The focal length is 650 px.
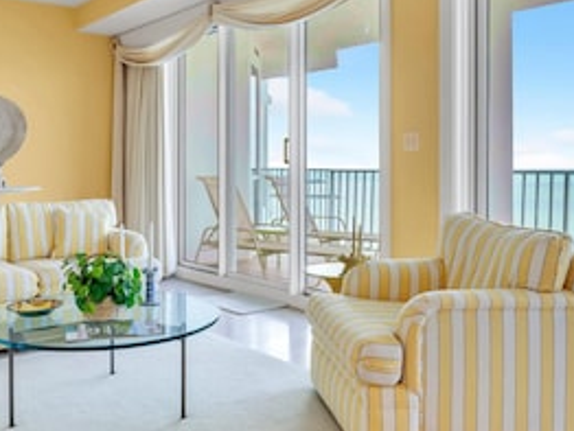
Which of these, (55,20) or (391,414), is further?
(55,20)

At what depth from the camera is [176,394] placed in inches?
118

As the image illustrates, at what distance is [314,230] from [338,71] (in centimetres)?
120

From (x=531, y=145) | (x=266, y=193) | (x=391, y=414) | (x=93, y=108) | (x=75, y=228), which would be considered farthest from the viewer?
(x=93, y=108)

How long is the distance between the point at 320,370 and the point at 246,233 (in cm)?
273

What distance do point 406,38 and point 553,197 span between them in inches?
48.6

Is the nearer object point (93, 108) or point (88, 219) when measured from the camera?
point (88, 219)

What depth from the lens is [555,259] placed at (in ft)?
7.90

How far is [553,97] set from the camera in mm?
3353

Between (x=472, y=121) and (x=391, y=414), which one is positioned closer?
(x=391, y=414)

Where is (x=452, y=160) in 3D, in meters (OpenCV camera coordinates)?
(0.91, -0.31, 3.64)

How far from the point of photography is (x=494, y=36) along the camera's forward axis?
3560mm

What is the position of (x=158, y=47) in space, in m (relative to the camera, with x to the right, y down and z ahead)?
(-1.15, -1.52, 5.72)

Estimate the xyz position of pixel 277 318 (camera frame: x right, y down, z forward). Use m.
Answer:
(-0.08, 0.70, 4.52)

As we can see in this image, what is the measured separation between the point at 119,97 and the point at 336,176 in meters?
2.67

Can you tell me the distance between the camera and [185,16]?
5530 mm

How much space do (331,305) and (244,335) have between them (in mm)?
1327

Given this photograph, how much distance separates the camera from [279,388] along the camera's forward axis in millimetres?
3110

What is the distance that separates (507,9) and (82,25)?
13.6 feet

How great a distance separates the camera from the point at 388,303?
2.98m

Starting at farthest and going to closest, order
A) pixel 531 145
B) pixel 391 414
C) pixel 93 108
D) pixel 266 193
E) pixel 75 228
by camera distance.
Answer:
pixel 93 108 → pixel 266 193 → pixel 75 228 → pixel 531 145 → pixel 391 414

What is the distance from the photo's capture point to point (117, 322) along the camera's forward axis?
273cm

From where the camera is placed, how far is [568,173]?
338 cm
